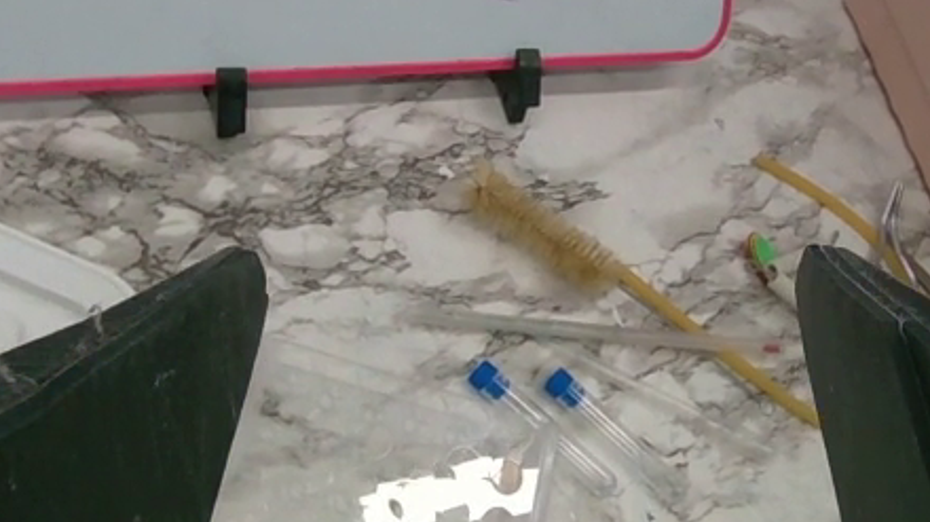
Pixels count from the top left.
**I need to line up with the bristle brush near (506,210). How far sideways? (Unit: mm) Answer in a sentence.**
The lateral move that lines the hand up with the bristle brush near (506,210) is 27 mm left.

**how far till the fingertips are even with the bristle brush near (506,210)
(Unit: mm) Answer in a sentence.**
Depth-wise, along the approach, the bristle brush near (506,210) lies in front of the fingers by 191 mm.

